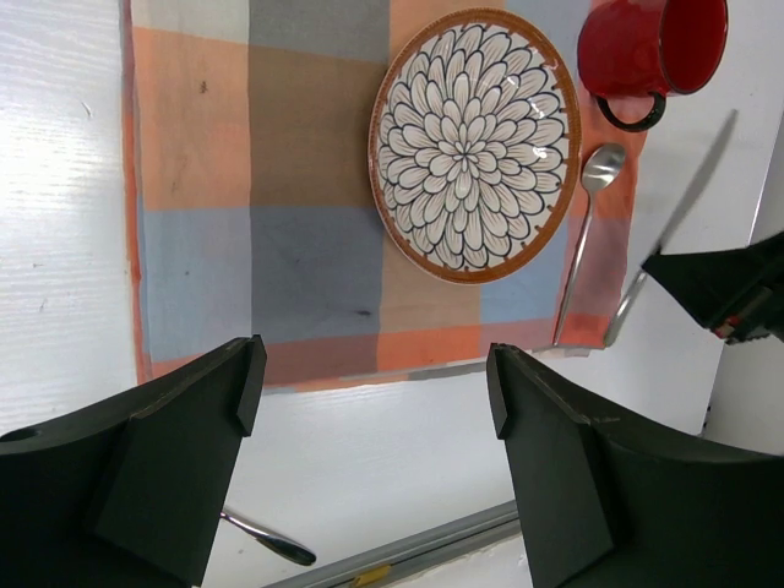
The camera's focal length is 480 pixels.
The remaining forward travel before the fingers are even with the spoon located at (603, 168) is 314 mm.
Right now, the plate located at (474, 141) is 299 mm from the gripper tips.
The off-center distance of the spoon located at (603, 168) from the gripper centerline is 209 mm to the right.
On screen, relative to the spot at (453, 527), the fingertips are higher.
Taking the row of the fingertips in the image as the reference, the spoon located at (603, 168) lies above it.
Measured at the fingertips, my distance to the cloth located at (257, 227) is 215 mm.
